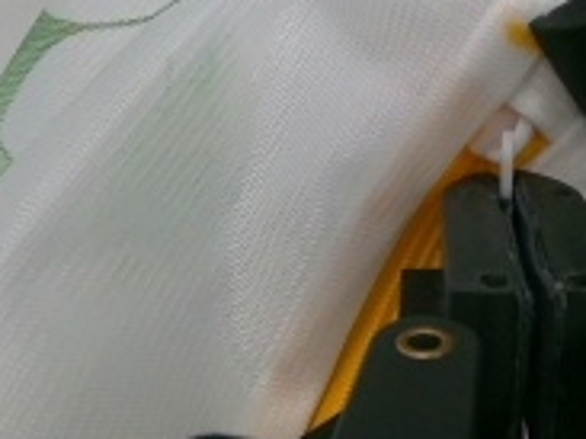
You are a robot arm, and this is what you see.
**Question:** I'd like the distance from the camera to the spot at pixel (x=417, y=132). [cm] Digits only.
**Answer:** 9.0

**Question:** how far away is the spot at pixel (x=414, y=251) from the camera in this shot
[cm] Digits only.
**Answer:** 9.8

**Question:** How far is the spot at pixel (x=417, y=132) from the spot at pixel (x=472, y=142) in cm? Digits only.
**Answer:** 0.9

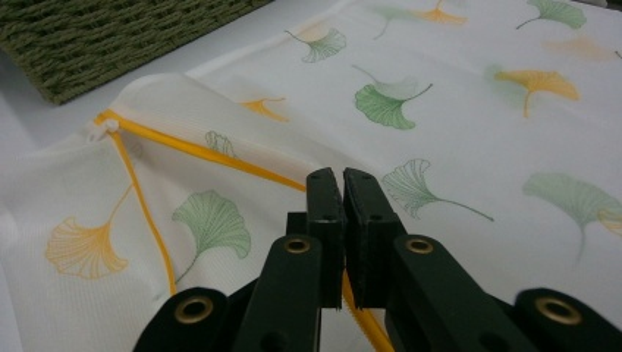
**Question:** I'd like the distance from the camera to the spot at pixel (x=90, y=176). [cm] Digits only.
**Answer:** 20.3

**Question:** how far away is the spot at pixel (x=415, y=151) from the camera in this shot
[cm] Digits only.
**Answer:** 20.2

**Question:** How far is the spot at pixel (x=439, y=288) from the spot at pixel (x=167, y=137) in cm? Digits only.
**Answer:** 18.4

